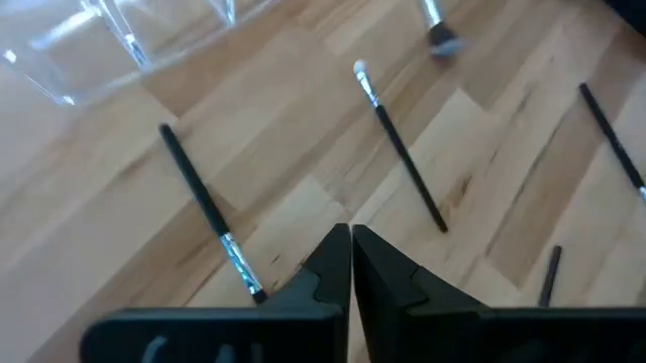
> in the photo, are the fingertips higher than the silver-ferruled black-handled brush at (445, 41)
No.
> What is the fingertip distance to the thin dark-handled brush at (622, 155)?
I'd put it at 31.6 centimetres.
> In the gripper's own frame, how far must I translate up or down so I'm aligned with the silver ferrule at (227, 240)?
You'd move 4.9 centimetres down.
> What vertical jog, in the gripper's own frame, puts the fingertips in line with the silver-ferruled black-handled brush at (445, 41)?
Moving 7.5 centimetres up aligns it.
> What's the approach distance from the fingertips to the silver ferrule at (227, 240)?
About 8.7 centimetres along the axis.
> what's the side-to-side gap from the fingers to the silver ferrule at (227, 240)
7.3 centimetres left or so.
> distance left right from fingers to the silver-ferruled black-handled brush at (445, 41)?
Should be 9.0 centimetres right.
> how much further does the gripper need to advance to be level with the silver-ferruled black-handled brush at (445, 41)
About 20.2 centimetres.
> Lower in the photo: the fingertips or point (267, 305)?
Point (267, 305) is lower in the photo.
